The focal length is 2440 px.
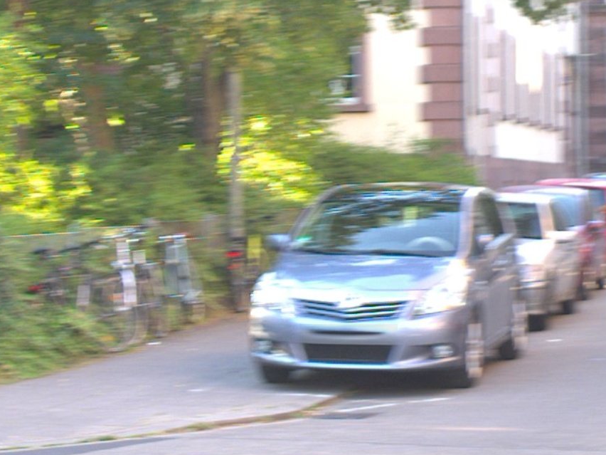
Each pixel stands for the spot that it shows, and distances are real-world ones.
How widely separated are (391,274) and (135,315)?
4544 mm

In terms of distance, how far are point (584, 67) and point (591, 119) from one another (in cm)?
359

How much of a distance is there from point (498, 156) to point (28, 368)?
96.4 ft

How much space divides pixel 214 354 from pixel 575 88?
48995 millimetres

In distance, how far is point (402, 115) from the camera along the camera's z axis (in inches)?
2079

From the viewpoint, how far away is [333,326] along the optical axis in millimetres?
19189

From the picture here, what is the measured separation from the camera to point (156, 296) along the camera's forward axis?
2319 cm

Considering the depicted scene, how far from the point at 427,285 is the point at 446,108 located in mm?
33370

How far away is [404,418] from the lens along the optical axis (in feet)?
59.7

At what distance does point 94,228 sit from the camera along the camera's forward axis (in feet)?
81.2

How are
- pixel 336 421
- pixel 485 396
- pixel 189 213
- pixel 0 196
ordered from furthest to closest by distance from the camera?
pixel 189 213 > pixel 0 196 > pixel 485 396 > pixel 336 421

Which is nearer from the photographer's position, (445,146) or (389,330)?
(389,330)

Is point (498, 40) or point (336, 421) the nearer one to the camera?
point (336, 421)

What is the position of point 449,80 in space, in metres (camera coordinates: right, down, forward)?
(3.17, -3.16, 52.51)

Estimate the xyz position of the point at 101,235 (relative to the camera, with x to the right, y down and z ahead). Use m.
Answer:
(-1.90, 0.07, 23.03)

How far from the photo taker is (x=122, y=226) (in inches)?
973

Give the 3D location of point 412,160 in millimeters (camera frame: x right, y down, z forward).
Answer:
(2055, -1253, 45888)

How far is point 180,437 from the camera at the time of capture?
16394 mm

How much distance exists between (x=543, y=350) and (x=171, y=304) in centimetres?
374

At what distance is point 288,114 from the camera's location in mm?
34457

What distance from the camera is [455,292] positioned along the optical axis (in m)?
19.3

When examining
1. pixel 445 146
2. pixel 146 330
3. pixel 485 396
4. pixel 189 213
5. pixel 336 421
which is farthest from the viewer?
pixel 445 146

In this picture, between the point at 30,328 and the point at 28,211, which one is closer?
the point at 30,328
